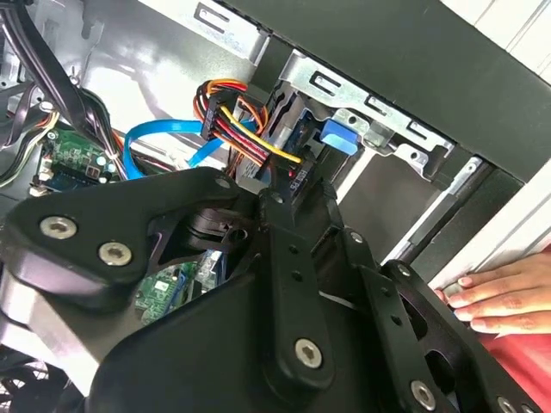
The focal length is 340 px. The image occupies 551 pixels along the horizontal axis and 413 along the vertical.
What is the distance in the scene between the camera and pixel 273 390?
0.204ft

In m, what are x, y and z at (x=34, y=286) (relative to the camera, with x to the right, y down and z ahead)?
(-0.047, 0.016, 0.067)

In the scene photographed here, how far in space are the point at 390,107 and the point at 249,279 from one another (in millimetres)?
94

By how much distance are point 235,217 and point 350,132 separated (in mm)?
75

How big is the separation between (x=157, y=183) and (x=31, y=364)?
14.15 inches

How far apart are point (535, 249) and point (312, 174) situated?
15.71 inches

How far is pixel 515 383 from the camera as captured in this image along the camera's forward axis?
88mm

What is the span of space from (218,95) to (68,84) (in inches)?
3.22

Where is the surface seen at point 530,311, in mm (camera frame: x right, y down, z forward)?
(279, 117, 366)

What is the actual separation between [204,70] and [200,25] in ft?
0.578

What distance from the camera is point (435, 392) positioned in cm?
6.9

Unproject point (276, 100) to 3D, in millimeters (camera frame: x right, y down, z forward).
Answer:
(2, -65, 212)

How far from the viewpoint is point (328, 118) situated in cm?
15.1

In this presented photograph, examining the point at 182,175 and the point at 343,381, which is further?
the point at 182,175

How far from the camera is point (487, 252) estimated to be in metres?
0.411

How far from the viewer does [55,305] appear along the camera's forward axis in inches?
2.62

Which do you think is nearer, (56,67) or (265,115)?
(56,67)

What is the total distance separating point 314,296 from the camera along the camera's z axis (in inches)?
3.15

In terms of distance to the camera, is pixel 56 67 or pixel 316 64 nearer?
pixel 316 64

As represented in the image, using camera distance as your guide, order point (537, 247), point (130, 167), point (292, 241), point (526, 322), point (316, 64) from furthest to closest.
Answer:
point (537, 247) → point (526, 322) → point (130, 167) → point (316, 64) → point (292, 241)

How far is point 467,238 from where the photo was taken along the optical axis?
0.550ft

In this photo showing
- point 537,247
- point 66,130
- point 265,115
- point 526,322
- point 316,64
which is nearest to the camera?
point 316,64

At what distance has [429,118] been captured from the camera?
0.447 feet
